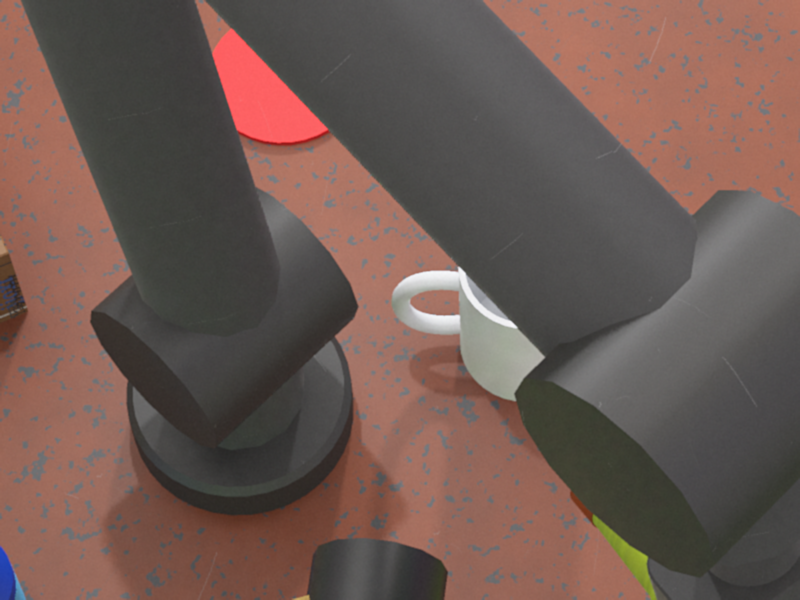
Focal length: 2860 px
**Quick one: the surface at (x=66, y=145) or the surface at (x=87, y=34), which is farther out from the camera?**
The surface at (x=66, y=145)

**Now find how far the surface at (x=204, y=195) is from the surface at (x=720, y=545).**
1.4 feet

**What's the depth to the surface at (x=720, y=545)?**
3.2 feet

